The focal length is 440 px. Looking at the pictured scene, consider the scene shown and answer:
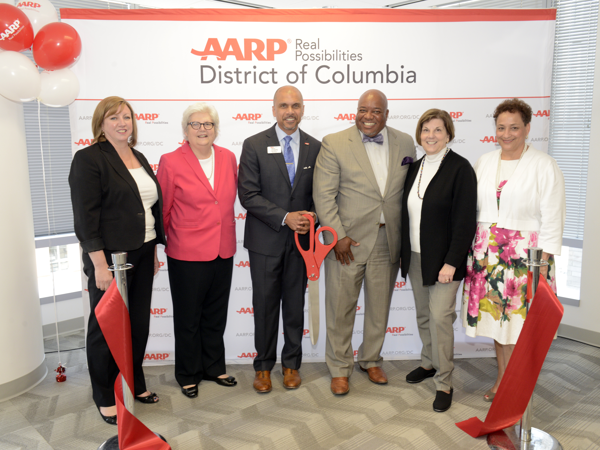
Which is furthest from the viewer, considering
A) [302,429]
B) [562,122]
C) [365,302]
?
[562,122]

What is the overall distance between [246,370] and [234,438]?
862mm

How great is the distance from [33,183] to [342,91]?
113 inches

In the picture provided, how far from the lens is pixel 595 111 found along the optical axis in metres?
3.45

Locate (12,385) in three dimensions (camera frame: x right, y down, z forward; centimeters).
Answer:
(-184, 102, 281)

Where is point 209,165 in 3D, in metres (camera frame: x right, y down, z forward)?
(-0.55, -0.36, 2.68)

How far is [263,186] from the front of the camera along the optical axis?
2.68 m

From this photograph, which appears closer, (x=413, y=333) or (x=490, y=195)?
(x=490, y=195)

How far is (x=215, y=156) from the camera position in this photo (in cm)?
271

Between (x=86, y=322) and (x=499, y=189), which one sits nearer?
(x=499, y=189)

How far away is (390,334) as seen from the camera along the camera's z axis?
3.38m

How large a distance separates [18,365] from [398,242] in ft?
8.41

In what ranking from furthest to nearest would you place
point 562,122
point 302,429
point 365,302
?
1. point 562,122
2. point 365,302
3. point 302,429

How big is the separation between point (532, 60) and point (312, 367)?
8.87 feet

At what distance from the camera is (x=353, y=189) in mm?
2655

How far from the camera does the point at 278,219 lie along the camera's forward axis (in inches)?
101

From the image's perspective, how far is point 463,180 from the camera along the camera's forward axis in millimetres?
2457

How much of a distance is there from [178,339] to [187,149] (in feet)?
3.86

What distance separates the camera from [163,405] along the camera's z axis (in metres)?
2.68

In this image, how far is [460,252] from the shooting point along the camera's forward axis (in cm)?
246

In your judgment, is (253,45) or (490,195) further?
(253,45)

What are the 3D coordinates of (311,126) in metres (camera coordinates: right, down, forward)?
(0.08, -0.71, 3.19)

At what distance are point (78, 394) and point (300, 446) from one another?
60.5 inches
